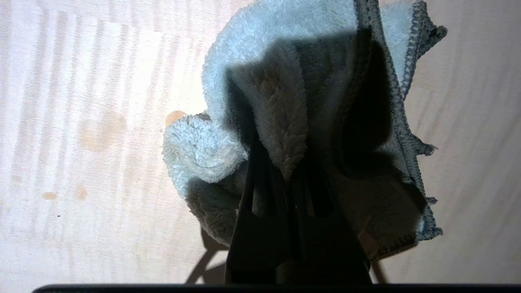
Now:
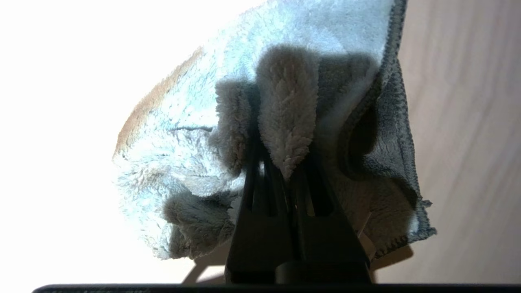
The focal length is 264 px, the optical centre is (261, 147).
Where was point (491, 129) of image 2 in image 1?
out of view
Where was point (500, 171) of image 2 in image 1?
out of view
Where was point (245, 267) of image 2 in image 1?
on the gripper
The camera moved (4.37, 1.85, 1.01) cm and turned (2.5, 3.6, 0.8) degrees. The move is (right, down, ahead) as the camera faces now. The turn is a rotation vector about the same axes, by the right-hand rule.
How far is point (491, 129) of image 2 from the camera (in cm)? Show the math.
In image 1: out of view, so can't triangulate
Depth ≈ 16.4 cm
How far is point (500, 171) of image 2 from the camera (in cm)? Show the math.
In image 1: out of view, so can't triangulate
Depth ≈ 17.0 cm
